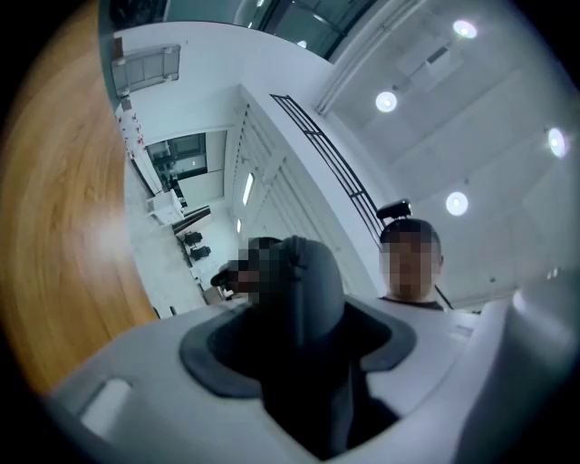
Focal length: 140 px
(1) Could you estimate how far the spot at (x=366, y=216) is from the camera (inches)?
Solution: 79.0 in
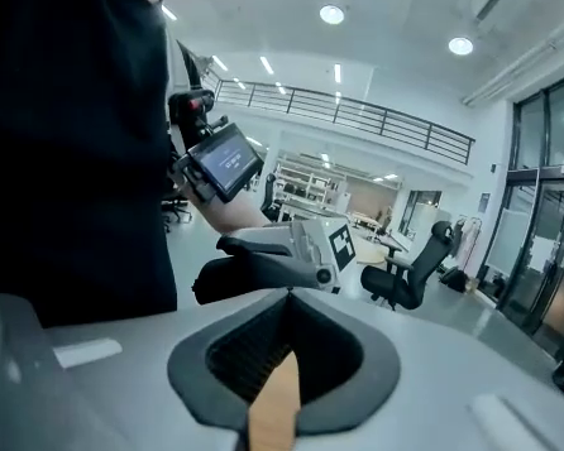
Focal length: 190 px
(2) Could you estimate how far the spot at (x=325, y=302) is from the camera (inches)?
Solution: 3.6 in
